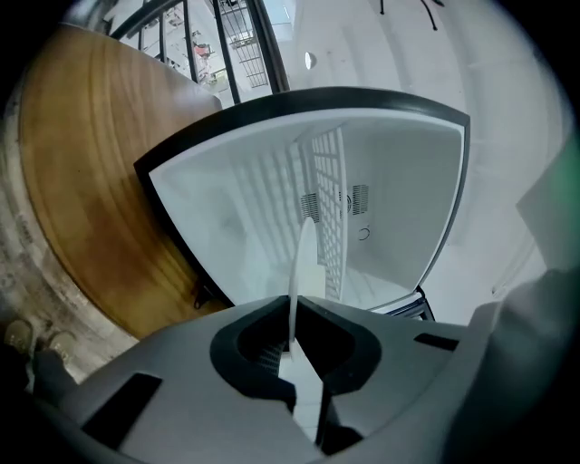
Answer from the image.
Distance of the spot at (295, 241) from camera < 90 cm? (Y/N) Y
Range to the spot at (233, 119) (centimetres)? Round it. Roughly 11 cm.
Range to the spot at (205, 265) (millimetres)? Roughly 236 mm from the viewpoint.
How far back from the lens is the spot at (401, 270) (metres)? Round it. 0.32 m or so.
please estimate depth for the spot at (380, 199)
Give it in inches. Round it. That's 14 in.
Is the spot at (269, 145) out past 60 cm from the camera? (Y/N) N
